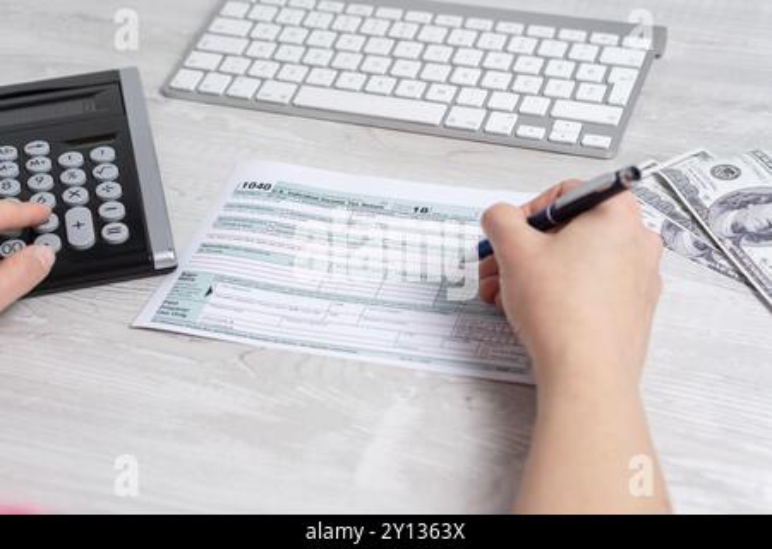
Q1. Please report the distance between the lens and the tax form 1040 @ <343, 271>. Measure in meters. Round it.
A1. approx. 0.89 meters

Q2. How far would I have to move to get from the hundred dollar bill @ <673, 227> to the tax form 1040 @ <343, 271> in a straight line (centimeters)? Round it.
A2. approx. 18 centimeters

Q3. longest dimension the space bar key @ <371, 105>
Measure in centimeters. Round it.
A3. approx. 9 centimeters

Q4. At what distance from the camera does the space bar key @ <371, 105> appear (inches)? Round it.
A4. approx. 39 inches

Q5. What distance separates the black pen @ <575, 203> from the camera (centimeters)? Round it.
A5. approx. 82 centimeters

